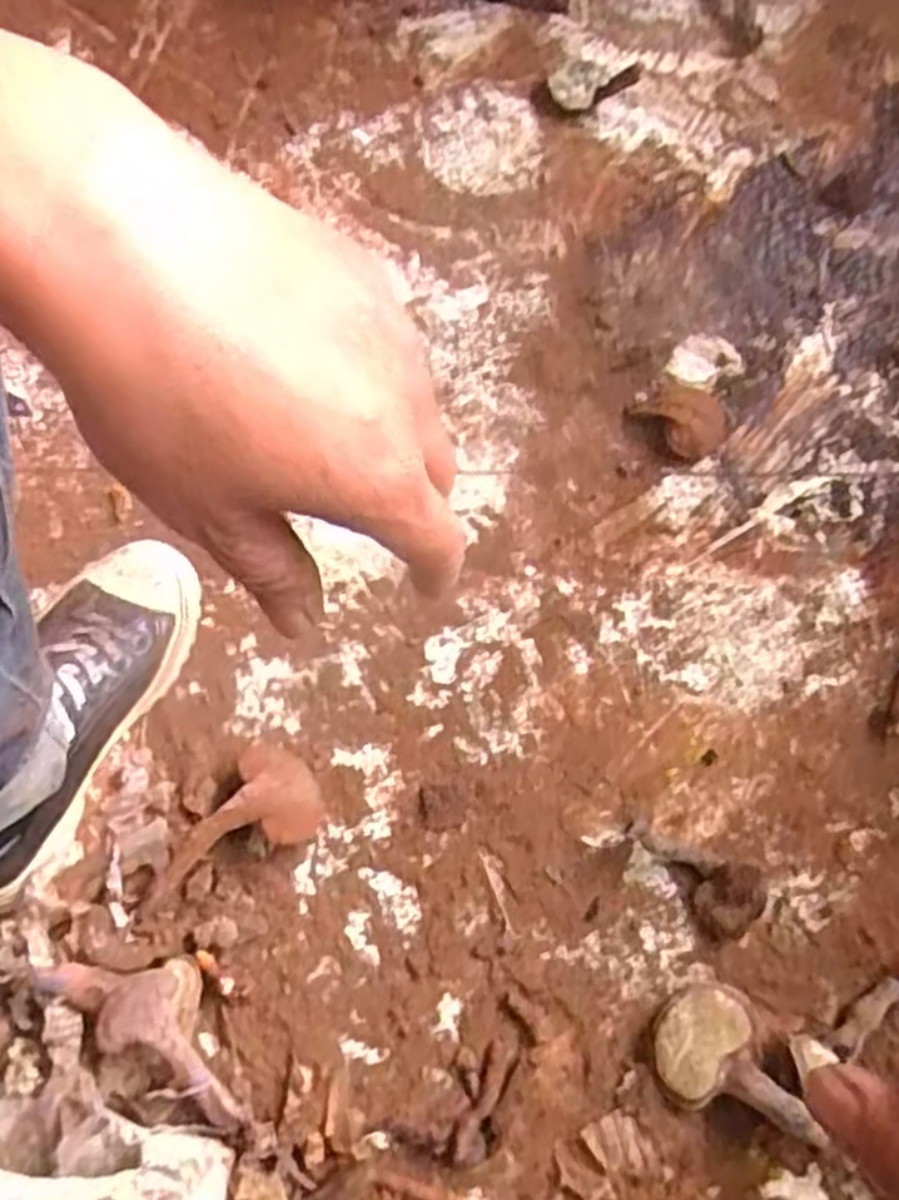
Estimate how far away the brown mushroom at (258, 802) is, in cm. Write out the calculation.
Opposite edges: (265, 743), (144, 919)
Physical size ≈ 12.6 cm
Size in pixels = √((265 − 144)² + (919 − 743)²) = 214 px
Focal length ≈ 920 px
Distance = focal length × physical size / size in pixels = 920 × 12.6 / 214 = 54.2 cm
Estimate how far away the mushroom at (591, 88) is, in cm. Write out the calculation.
Opposite edges: (559, 108), (638, 61)
Physical size ≈ 6.9 cm
Size in pixels = √((638 − 559)² + (108 − 61)²) = 92 px
Distance = focal length × physical size / size in pixels = 920 × 6.9 / 92 = 69.0 cm
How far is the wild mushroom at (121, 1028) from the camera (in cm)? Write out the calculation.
Opposite edges: (68, 963), (237, 1135)
Physical size ≈ 13.2 cm
Size in pixels = √((237 − 68)² + (1135 − 963)²) = 241 px
Distance = focal length × physical size / size in pixels = 920 × 13.2 / 241 = 50.4 cm
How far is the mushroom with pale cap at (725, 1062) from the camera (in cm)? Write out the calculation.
Opposite edges: (713, 981), (810, 1146)
Physical size ≈ 10.5 cm
Size in pixels = √((810 − 713)² + (1146 − 981)²) = 191 px
Distance = focal length × physical size / size in pixels = 920 × 10.5 / 191 = 50.6 cm
